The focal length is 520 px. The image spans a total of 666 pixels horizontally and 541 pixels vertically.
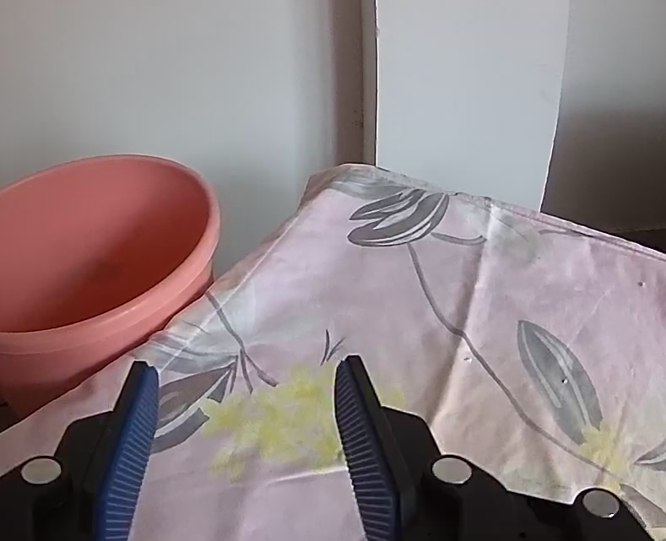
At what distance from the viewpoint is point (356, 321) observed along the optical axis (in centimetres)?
31.5

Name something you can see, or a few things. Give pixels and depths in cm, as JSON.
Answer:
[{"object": "tablecloth", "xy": [412, 273], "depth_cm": 34.9}, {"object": "bucket", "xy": [83, 257], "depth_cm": 44.5}]

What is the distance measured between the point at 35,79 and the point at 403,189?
58.3 cm

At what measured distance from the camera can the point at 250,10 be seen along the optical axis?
63.7 cm

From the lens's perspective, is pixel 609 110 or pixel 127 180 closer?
pixel 127 180

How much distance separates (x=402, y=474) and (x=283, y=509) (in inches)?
6.01

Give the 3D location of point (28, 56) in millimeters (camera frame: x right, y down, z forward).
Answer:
(-435, -312, 612)

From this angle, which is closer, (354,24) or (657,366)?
(657,366)

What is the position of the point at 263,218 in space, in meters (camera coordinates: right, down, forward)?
(-0.113, -0.086, 0.842)

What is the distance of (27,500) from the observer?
6.5 cm

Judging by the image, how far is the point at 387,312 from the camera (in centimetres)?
32.0

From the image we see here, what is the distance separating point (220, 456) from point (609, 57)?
1.01m

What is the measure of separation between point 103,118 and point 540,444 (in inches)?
27.95

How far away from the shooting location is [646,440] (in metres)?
0.24

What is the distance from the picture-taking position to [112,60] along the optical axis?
2.115 ft

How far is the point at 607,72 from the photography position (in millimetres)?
877

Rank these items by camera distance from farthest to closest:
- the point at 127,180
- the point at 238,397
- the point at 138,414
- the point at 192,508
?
the point at 127,180, the point at 238,397, the point at 192,508, the point at 138,414

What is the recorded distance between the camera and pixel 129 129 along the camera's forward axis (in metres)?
0.71
